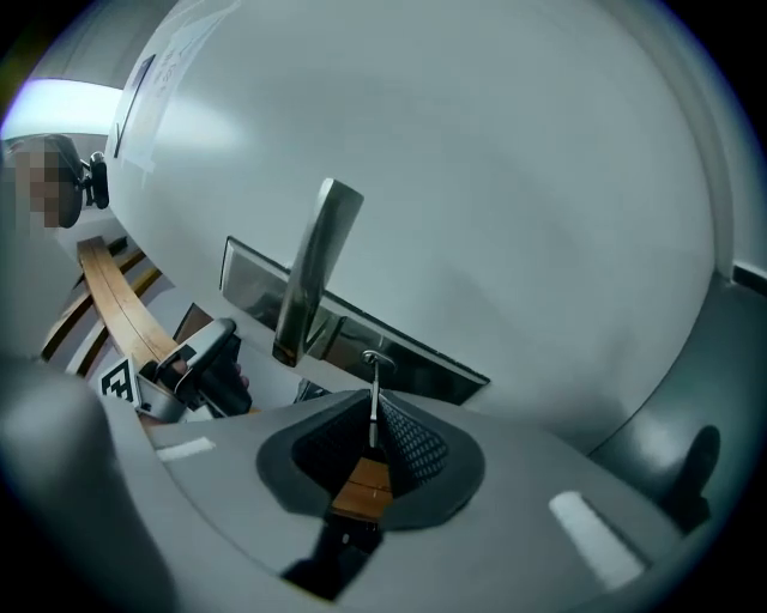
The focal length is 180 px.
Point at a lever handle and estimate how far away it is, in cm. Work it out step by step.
Pixel: (313, 273)
Edge pixels: (293, 265), (328, 279)
Size in the image = √((328 − 293)² + (279 − 265)²) = 38 px
Physical size ≈ 2.2 cm
Distance = focal length × physical size / size in the image = 180 × 2.2 / 38 = 10.4 cm
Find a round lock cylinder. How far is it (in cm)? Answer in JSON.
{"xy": [378, 357], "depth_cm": 18.1}
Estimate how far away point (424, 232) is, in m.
0.135
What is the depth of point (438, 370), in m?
0.179
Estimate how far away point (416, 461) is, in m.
0.068
